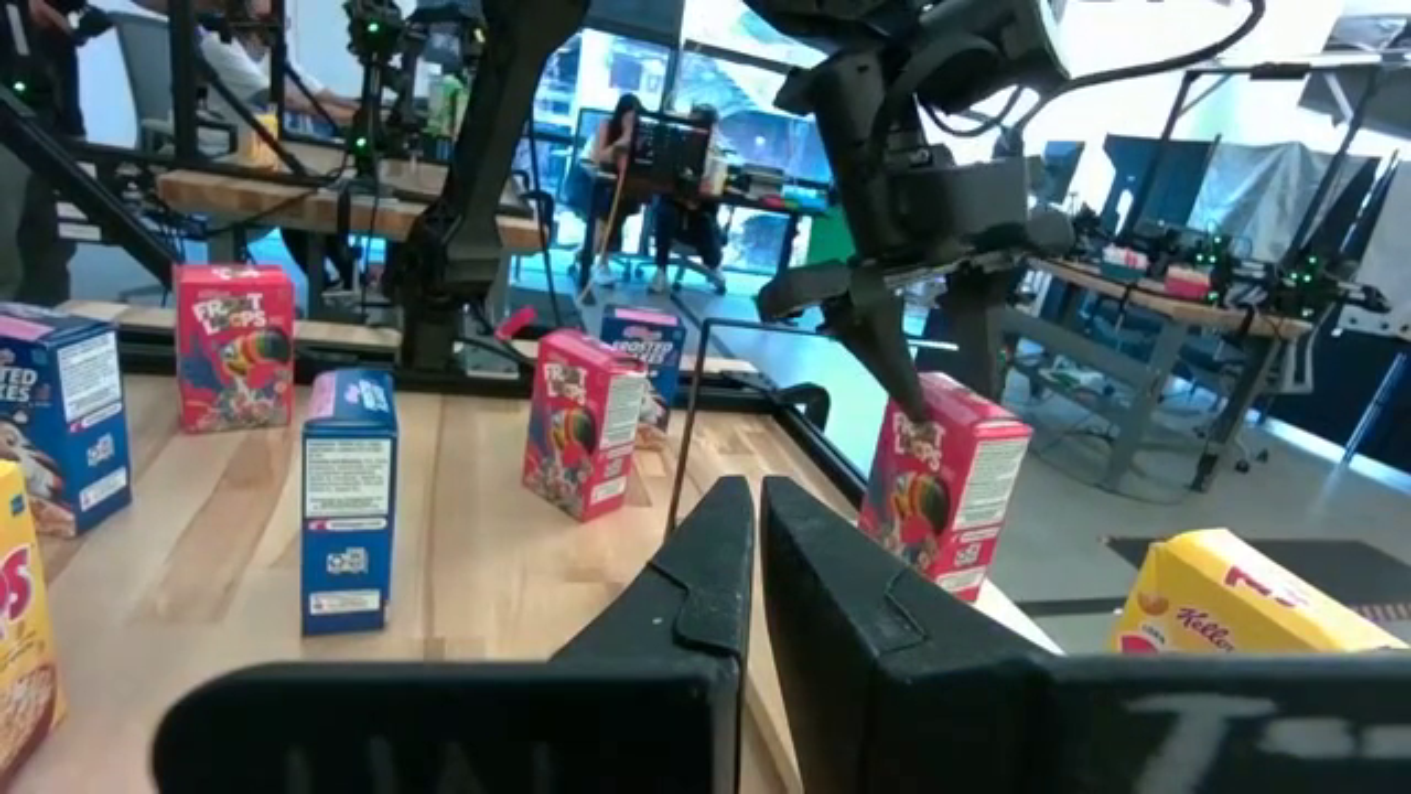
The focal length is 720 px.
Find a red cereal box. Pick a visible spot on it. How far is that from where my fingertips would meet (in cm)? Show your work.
Where the fingertips would meet: pixel (773, 514), depth ≈ 10.9 cm
Red cereal box: pixel (589, 382), depth ≈ 50.3 cm
Ahead = object depth − fingertip depth = 50.3 − 10.9 = 39.4 cm
Right of the fingertips ≈ -9.0 cm
Down from the fingertips ≈ -2.5 cm
Straight-line distance = √(ahead² + right² + down²) = √(39.4² + (-9.0)² + (-2.5)²) = 40.5 cm
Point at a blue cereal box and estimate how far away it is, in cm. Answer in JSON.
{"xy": [349, 428], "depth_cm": 33.8}
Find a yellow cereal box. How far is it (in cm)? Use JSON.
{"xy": [1218, 603], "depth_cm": 25.5}
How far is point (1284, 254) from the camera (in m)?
3.09
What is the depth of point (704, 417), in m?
0.76
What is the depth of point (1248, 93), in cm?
346.1
